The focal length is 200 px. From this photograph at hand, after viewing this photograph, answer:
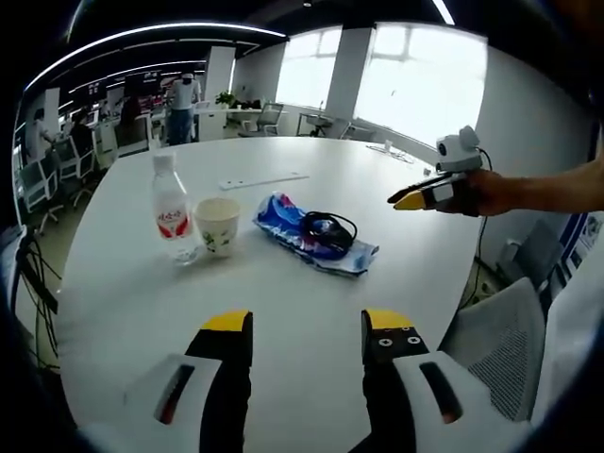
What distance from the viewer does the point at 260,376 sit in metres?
0.168

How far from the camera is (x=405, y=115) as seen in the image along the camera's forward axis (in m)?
2.114

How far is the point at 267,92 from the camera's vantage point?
4162 millimetres

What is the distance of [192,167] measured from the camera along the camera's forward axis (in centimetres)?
58.5

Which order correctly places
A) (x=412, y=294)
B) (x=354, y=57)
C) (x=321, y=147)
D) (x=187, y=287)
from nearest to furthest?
(x=187, y=287), (x=412, y=294), (x=321, y=147), (x=354, y=57)

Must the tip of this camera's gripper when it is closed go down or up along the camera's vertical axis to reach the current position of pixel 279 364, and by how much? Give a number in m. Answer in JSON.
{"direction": "down", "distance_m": 0.107}

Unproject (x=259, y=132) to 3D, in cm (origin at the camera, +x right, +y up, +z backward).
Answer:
(-73.5, 141.0, -273.8)

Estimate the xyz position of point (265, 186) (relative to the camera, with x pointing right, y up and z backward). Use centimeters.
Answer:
(-11.6, 10.9, -54.0)

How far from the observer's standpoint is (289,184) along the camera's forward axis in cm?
57.6

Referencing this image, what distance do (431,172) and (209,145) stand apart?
1558 millimetres

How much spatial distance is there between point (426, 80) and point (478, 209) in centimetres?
263.2

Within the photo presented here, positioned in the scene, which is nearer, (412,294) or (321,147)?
(412,294)

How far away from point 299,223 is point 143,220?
0.344 m

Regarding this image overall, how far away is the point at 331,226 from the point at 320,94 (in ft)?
11.887

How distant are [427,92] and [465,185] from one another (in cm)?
255.4

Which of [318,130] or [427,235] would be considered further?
[318,130]

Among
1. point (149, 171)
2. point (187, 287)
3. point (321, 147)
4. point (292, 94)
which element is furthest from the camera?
point (292, 94)

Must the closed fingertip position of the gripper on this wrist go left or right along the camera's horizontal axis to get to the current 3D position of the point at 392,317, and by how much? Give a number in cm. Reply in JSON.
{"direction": "right", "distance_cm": 5.0}

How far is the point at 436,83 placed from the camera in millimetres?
1609

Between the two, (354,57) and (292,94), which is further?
(292,94)

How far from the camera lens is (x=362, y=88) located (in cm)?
237.9

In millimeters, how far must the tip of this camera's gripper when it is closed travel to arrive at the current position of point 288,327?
132

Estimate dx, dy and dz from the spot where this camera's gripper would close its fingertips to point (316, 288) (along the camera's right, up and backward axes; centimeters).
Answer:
(1.6, -4.3, -16.4)

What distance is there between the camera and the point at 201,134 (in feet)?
8.067

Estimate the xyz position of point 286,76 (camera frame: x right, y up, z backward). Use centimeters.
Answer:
(-47.2, 332.7, -355.0)

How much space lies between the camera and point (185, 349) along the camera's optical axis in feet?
0.548

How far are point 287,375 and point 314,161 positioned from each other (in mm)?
770
